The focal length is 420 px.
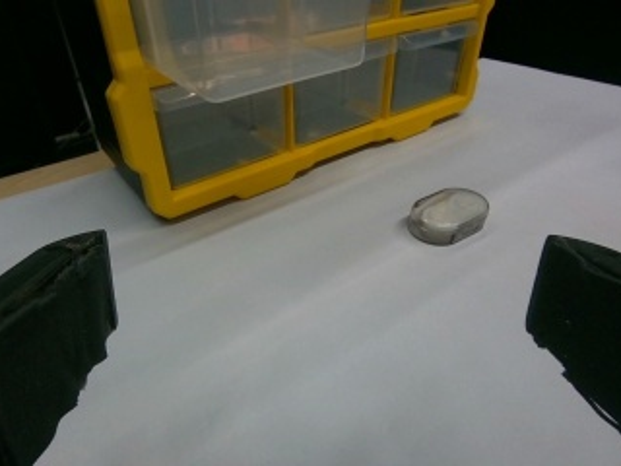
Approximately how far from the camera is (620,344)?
0.072 m

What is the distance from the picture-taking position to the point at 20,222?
13.40 inches

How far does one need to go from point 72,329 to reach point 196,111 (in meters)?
0.265

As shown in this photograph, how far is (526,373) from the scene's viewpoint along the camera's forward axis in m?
0.229

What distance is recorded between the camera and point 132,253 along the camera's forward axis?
0.307m

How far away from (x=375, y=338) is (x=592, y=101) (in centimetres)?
49.6

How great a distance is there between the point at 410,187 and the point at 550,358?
0.188m

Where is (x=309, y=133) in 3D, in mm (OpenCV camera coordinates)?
(-2, -94, 395)

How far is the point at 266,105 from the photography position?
352 millimetres

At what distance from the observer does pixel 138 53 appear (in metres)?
0.258

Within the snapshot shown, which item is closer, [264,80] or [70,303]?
[70,303]

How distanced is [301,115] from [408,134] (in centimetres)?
14.3

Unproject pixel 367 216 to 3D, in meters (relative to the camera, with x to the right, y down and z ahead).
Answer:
(0.046, -0.013, 0.347)

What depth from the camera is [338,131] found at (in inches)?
16.47

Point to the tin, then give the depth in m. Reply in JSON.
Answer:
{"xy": [449, 214], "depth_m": 0.317}

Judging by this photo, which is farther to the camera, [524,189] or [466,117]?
[466,117]

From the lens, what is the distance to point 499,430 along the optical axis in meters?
0.204

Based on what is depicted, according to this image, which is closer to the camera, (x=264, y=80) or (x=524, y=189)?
(x=264, y=80)
